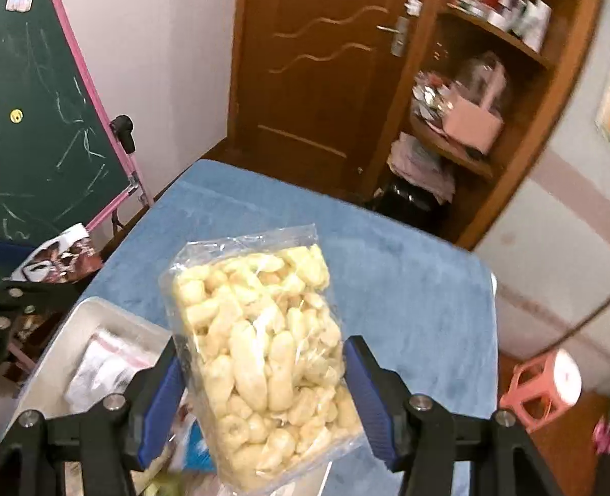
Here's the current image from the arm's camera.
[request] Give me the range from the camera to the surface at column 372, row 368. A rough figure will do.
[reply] 10 cm
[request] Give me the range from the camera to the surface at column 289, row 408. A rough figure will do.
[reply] 10 cm
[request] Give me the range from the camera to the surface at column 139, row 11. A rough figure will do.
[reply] 70 cm
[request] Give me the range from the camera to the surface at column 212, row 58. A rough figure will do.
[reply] 124 cm
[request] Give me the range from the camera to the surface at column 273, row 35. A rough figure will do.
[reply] 126 cm
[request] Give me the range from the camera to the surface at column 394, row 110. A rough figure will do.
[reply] 134 cm
